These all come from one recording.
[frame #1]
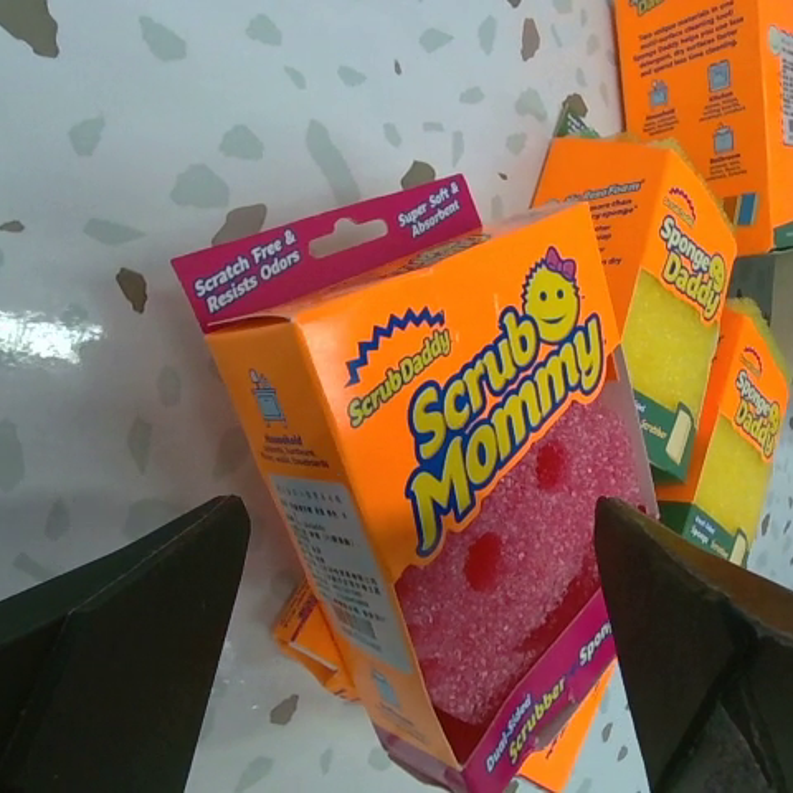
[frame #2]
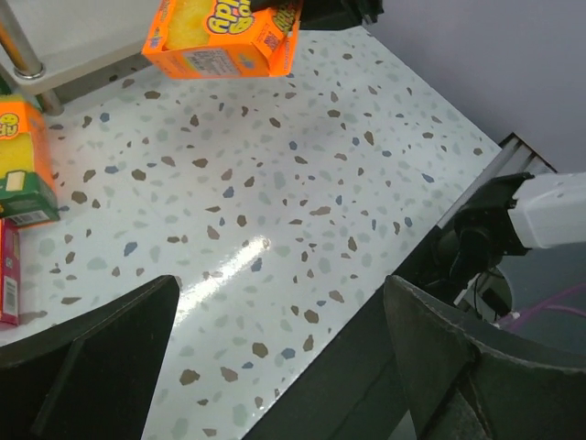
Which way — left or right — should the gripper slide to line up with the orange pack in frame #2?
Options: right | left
left
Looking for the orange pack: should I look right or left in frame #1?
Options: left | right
right
